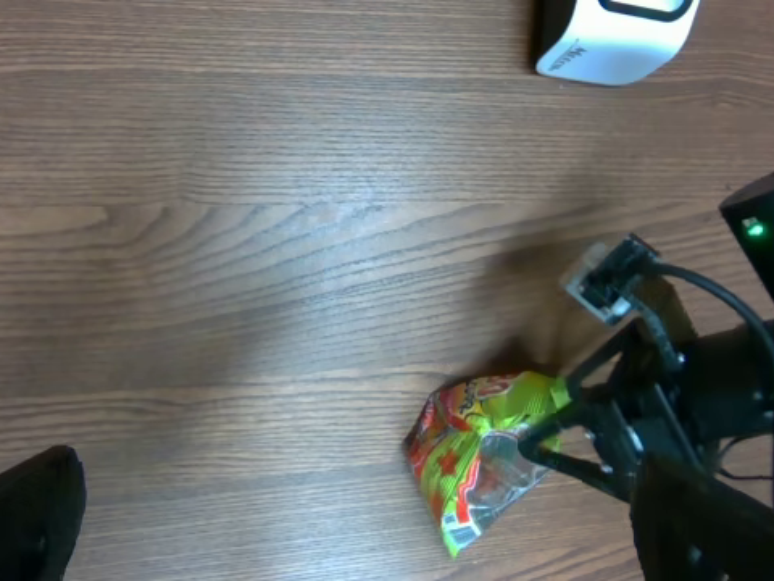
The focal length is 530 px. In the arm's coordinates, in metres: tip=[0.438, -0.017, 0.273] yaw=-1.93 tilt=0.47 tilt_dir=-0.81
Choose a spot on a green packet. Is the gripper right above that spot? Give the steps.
Green packet: pixel (470, 467)
Where the gripper would land: (264, 324)
Offset right in the picture ~ 0.131 m
Offset up in the picture ~ -0.089 m
Picture right, in the arm's axes = (cos(yaw), sin(yaw)) = (cos(-1.93), sin(-1.93)) = (-0.352, -0.936)
Picture up, in the arm's axes = (-sin(yaw), cos(yaw)) = (0.936, -0.352)
Move = offset right * picture right + offset up * picture up = 0.131 * (-0.352, -0.936) + (-0.089) * (0.936, -0.352) = (-0.129, -0.091) m
New position = tip + move = (0.438, -0.017) + (-0.129, -0.091) = (0.309, -0.108) m
Length of the move = sqrt((-0.129)**2 + (-0.091)**2) = 0.158 m
Lined up (within 0.02 m)? 0.158 >= 0.02, so no
